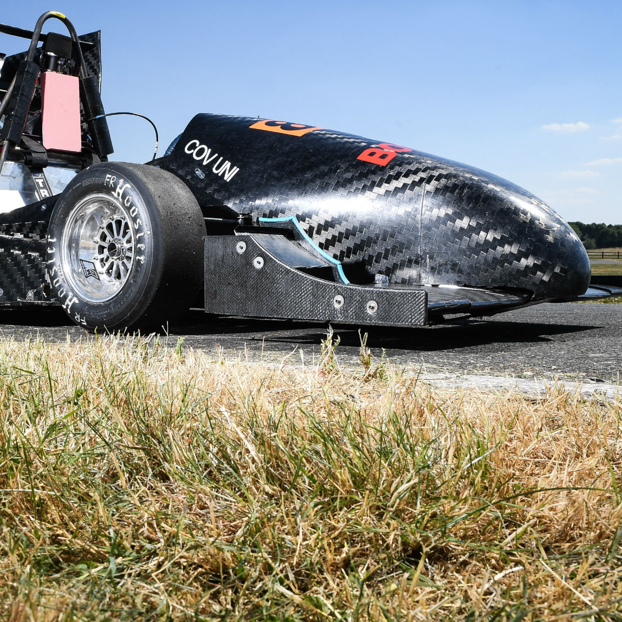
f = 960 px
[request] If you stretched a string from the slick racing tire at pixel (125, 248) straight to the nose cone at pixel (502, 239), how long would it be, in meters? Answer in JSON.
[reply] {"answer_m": 1.1}
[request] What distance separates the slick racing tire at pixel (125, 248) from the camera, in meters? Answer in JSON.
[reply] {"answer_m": 3.0}
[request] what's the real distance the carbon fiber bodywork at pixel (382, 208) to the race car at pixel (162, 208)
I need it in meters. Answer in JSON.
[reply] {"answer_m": 0.6}
